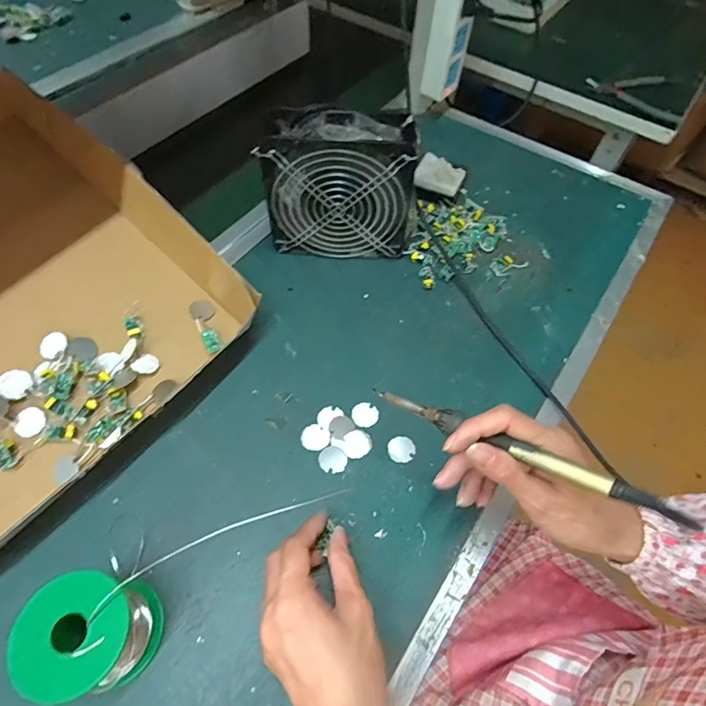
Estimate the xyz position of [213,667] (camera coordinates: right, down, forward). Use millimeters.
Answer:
(-102, 229, 331)

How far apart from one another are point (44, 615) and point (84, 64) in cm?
85.7

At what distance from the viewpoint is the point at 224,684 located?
32.6cm

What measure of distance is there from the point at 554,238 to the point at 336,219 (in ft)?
0.912

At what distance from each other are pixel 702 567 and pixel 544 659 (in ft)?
0.550

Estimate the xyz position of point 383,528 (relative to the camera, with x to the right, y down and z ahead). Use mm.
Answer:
(26, 149, 384)

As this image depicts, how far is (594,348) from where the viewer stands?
480 mm

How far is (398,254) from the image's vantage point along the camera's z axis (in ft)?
1.749

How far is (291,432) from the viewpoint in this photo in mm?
422

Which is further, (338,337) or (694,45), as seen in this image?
(694,45)

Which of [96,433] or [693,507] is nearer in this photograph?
[693,507]

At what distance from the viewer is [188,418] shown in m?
0.425

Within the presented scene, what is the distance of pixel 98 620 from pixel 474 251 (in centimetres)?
49.0

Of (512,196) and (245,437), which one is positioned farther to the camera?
(512,196)

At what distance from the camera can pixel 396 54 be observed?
84.7cm

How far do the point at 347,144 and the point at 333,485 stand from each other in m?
0.308

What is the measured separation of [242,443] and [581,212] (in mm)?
515

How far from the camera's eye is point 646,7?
0.977m

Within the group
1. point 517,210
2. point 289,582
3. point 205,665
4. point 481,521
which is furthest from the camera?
point 517,210

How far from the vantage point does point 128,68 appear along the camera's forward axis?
2.668 ft

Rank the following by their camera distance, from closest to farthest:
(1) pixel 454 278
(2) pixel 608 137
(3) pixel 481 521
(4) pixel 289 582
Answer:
(4) pixel 289 582
(3) pixel 481 521
(1) pixel 454 278
(2) pixel 608 137

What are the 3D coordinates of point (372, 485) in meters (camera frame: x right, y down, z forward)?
(0.017, 0.118, 0.402)

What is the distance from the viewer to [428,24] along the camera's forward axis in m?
0.581
